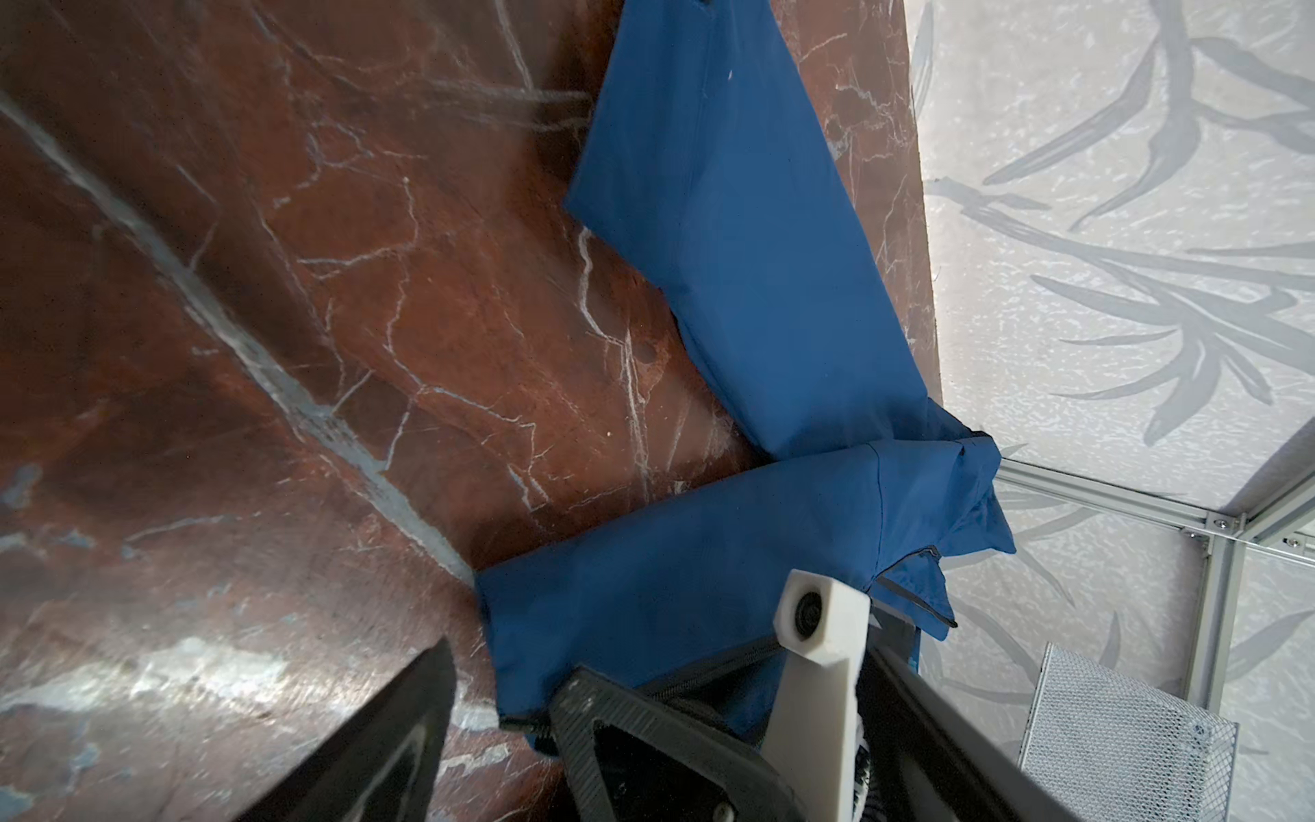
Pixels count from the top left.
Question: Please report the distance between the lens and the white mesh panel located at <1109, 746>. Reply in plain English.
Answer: About 64.7 cm from the camera.

